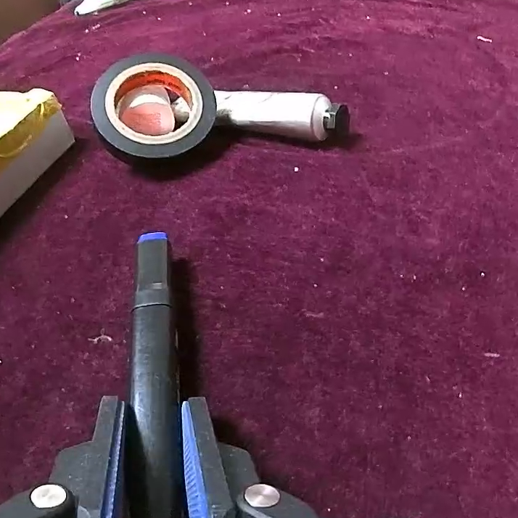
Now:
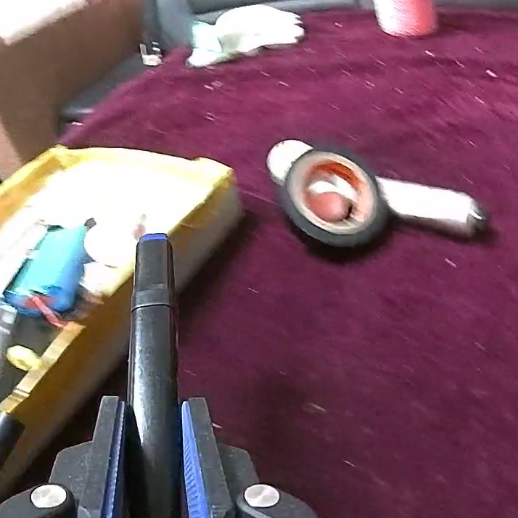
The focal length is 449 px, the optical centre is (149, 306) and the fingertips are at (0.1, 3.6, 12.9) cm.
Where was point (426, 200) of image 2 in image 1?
[269, 105]
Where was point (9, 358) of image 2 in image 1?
out of view
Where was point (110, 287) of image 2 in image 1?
out of view
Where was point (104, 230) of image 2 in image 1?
out of view
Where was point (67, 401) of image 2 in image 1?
out of view
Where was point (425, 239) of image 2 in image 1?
[267, 147]
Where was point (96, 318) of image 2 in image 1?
out of view
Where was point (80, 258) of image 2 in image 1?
out of view
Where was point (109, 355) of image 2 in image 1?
out of view
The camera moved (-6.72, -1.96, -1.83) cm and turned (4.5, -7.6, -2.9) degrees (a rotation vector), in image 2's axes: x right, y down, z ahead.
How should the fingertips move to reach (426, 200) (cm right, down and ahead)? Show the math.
Match in image 1: (269, 105)
Lens distortion: too large to triangulate
Depth ≈ 21.4 cm
Right of the camera ≈ 15.7 cm
Down from the camera ≈ -6.0 cm
From the fingertips = (right, down, depth) - fingertips = (15.7, -6.0, 21.4) - (0.1, 3.6, 12.9) = (15.6, -9.6, 8.5) cm
Between the fingers? no
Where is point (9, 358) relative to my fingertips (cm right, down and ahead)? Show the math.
Match in image 1: out of view, so can't triangulate
Depth ≈ 24.1 cm
Right of the camera ≈ -7.9 cm
Down from the camera ≈ 2.9 cm
From the fingertips = (right, down, depth) - fingertips = (-7.9, 2.9, 24.1) - (0.1, 3.6, 12.9) = (-8.0, -0.7, 11.2) cm
Between the fingers? no
